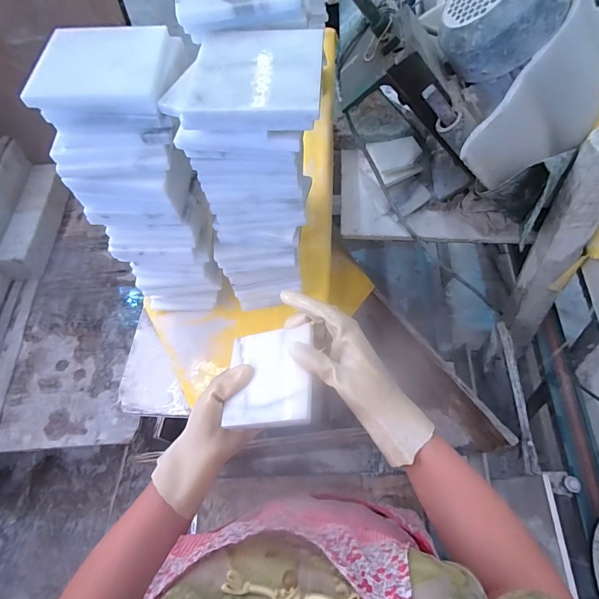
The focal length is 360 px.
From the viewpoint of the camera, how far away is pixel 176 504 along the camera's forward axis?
14.39 inches

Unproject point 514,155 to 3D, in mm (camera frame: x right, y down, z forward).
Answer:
(344, -230, 567)

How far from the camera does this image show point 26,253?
4.201 feet

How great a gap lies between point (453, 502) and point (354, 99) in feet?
1.81

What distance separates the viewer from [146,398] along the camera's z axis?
548 mm

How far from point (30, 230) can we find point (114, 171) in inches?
47.28

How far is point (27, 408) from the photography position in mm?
1096

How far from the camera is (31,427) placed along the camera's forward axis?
3.510ft

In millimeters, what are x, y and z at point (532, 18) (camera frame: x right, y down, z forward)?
(289, -346, 438)

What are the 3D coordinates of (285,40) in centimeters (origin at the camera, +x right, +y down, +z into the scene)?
(-1.1, -21.5, 29.9)

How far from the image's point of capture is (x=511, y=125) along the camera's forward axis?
1.709 ft

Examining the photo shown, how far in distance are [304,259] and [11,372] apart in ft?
3.53

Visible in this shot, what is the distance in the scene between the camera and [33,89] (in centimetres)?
29.5

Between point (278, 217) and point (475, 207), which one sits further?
point (475, 207)

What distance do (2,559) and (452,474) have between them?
147.4 cm

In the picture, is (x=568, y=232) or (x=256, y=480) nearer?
(x=568, y=232)

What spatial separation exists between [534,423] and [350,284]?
0.89 meters

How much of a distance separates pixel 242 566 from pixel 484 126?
0.56 metres

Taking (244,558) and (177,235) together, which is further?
(177,235)

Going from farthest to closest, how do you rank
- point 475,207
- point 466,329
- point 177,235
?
point 466,329
point 475,207
point 177,235

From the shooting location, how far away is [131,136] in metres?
0.33

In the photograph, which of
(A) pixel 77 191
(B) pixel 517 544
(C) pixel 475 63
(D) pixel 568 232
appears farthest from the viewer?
(D) pixel 568 232

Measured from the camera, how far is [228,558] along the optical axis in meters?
0.24
